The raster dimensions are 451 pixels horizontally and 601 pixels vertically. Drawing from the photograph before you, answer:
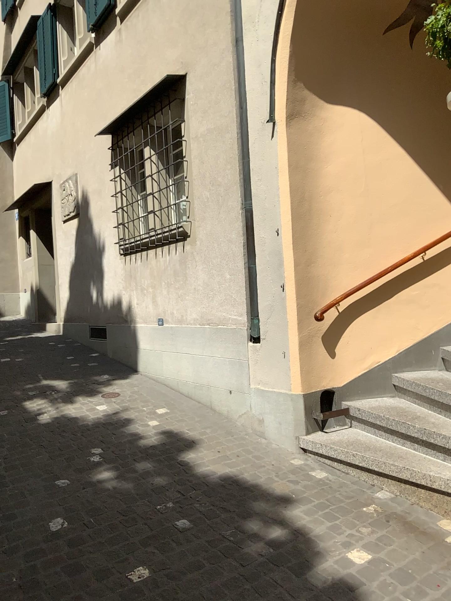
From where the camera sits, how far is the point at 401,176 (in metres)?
3.93

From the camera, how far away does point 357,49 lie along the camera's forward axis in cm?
386

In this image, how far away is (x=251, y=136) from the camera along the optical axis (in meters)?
3.90

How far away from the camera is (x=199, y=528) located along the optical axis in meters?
2.69

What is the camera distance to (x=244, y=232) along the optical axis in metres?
4.03

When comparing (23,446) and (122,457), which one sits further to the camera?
(23,446)

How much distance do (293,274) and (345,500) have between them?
1.57 metres

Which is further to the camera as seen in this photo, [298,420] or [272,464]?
[298,420]

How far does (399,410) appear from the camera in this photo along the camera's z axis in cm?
325

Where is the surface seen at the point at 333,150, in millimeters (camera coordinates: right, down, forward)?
(823, -1141, 3852)

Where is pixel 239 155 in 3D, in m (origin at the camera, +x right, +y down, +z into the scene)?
(0.11, -1.16, 4.05)

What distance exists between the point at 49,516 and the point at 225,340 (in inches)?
77.8

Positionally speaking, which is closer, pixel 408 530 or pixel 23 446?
pixel 408 530

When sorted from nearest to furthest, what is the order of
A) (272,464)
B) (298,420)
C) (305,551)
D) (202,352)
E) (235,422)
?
(305,551) → (272,464) → (298,420) → (235,422) → (202,352)

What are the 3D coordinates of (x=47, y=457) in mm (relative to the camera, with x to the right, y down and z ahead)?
(-1271, 1127, 3553)

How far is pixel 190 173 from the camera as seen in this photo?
469 centimetres

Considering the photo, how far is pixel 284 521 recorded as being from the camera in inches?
107

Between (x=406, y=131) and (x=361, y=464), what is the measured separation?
255cm

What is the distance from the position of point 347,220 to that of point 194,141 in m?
1.66

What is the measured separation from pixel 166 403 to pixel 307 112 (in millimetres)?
2814

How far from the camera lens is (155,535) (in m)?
2.63

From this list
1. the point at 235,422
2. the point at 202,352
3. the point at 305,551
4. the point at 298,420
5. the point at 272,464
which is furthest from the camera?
the point at 202,352

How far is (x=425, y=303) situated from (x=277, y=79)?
6.64 feet
